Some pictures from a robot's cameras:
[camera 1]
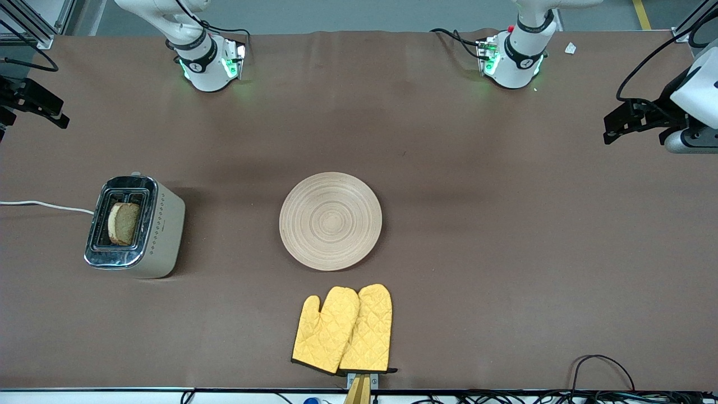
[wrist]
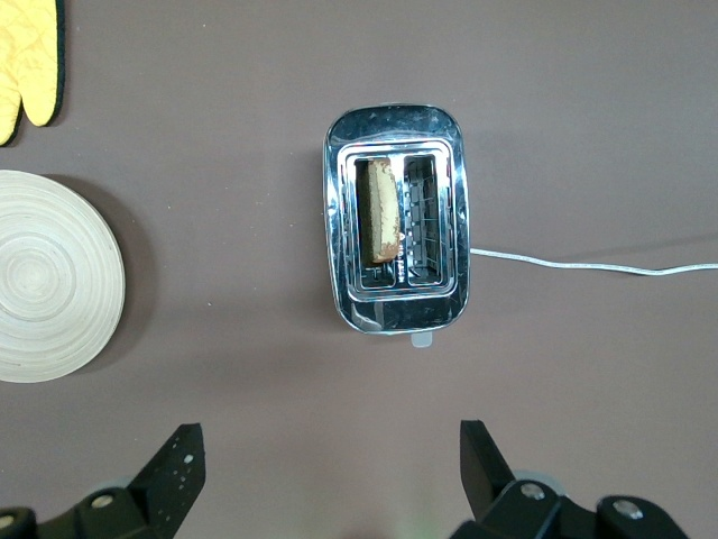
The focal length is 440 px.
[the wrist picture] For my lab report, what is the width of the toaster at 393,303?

That'd be about 15.5 centimeters.

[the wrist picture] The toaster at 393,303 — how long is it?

I make the toaster at 393,303 about 24.6 centimeters.

